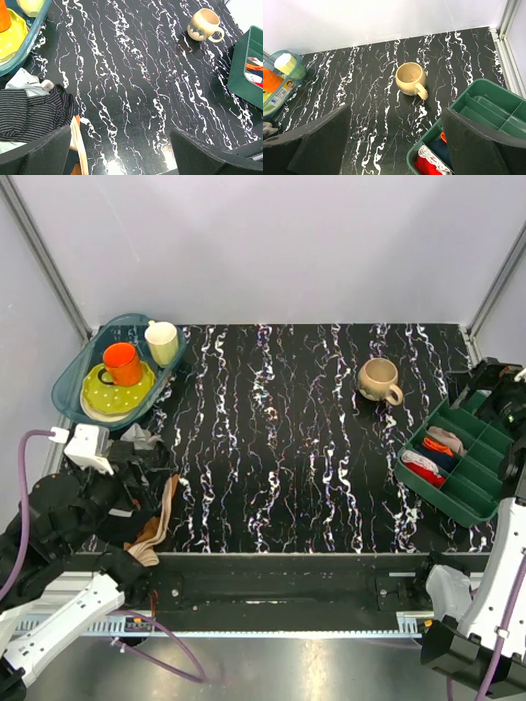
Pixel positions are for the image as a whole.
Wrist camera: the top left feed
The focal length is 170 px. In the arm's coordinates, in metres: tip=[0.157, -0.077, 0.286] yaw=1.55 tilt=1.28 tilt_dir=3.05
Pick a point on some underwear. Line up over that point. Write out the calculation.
Underwear: pixel (27, 114)
Going straight down, the gripper lands at: (93, 159)
Offset right in the image ≈ -0.148 m
Offset up in the image ≈ 0.080 m
Image right, in the arm's axes = (cos(yaw), sin(yaw)) = (cos(1.55), sin(1.55)) = (0.021, 1.000)
Image up, in the arm's axes = (-sin(yaw), cos(yaw)) = (-1.000, 0.021)
Move = offset right * image right + offset up * image up = -0.148 * (0.021, 1.000) + 0.080 * (-1.000, 0.021) = (-0.083, -0.146) m
Target = tip + move = (0.157, -0.077) + (-0.083, -0.146) = (0.074, -0.223) m
Length of the move = sqrt((-0.083)^2 + (-0.146)^2) = 0.168 m
Lined up already (within 0.02 m)? 0.168 >= 0.02, so no
